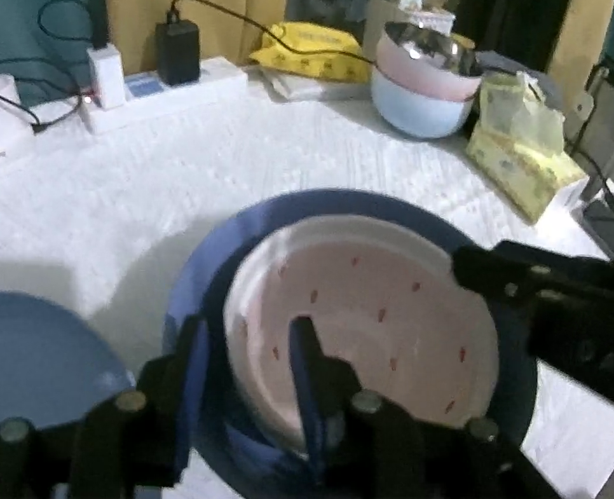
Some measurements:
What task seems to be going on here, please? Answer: The gripper seems to be picking up or placing a bowl on a plate.
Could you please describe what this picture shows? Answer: Dark gripper fingers reach over a table with a white covering that holds bowls, blue plates, a tissue pack, a yellow packet and a power strip with chargers plugged in.
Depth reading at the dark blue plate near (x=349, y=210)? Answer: roughly 211 millimetres
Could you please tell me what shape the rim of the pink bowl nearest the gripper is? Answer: Its rim is round.
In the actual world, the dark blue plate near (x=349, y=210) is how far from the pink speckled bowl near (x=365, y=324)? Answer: roughly 63 millimetres
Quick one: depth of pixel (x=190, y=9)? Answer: roughly 365 millimetres
